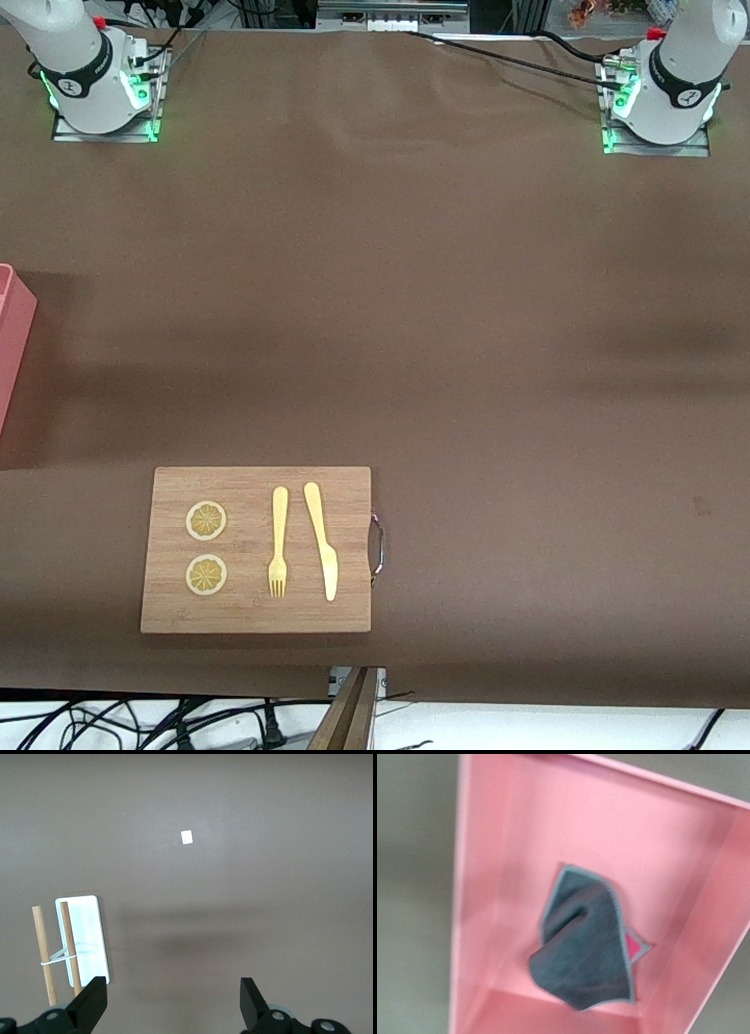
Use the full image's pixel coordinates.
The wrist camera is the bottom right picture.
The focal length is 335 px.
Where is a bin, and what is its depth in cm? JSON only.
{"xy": [499, 856], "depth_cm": 34.5}
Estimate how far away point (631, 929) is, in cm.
40.1
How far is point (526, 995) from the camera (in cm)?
45.4
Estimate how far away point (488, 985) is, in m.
0.433
